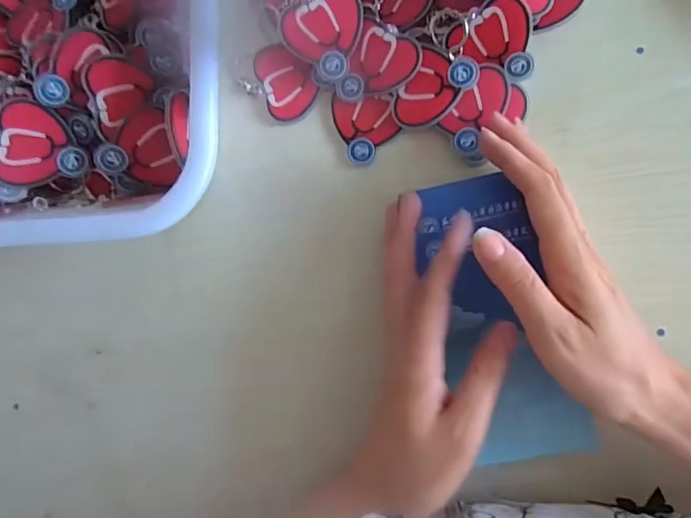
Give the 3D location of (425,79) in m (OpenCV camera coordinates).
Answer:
(0.049, -0.111, 0.309)

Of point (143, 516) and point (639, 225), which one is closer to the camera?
point (639, 225)

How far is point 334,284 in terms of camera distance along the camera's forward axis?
0.335 metres

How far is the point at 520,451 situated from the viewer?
296 mm

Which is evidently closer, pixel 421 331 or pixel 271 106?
pixel 421 331

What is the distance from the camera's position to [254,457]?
33.4cm

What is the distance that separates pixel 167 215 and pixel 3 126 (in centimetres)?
14.1

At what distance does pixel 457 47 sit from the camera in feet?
0.997

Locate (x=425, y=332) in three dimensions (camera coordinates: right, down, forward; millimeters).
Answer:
(41, 36, 260)

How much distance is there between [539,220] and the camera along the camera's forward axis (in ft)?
0.833

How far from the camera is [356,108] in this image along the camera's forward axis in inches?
12.83

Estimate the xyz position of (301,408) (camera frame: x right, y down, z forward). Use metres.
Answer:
(-0.027, 0.092, 0.332)

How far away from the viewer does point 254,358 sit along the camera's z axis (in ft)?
1.128

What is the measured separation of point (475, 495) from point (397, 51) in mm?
264

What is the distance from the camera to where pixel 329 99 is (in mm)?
329

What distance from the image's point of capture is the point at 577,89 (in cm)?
30.7

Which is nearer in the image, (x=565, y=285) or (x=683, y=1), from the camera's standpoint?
(x=565, y=285)

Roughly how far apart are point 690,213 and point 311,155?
235 millimetres

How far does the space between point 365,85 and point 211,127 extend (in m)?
0.106

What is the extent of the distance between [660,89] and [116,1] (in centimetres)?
34.5

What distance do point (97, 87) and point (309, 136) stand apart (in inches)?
5.03
